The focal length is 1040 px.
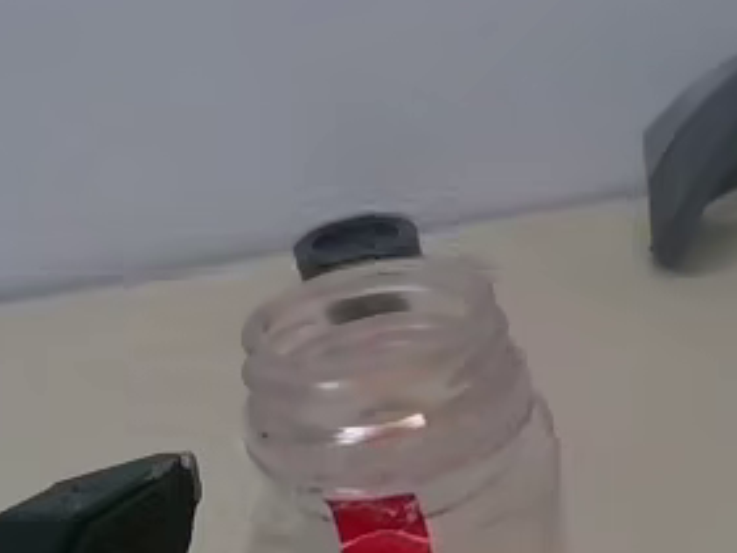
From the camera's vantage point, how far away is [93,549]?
2.97 inches

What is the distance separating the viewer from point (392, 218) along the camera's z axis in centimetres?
54.9

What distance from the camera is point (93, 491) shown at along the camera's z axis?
8.5 cm

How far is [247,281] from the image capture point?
597 millimetres
